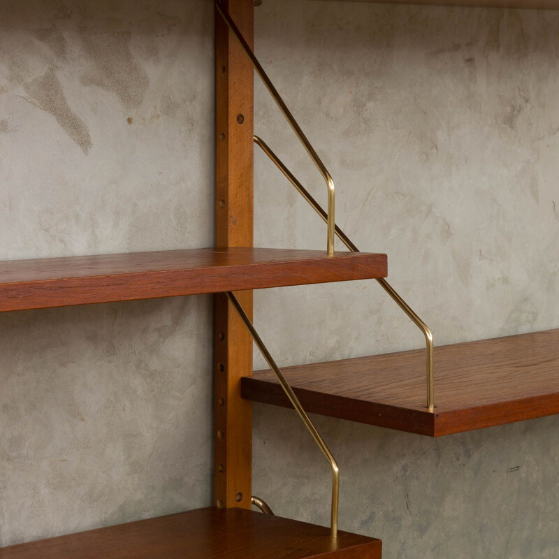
<question>how far away is the brass rod bracket at [296, 407] from the camera in this shot
A. 2.43 m B. 1.20 m C. 1.71 m</question>
<answer>B</answer>
<question>What depth would a depth sensor at the camera report for the diagonal brass rod at [355, 249]?
A. 1.24 m B. 0.81 m</question>
<answer>A</answer>
